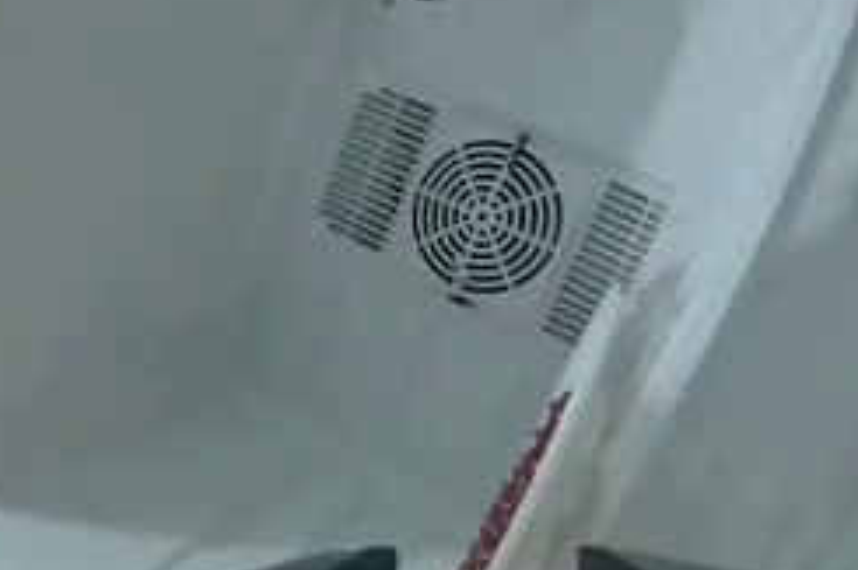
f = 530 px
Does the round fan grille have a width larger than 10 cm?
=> No
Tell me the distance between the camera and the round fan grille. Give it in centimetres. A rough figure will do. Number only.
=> 27
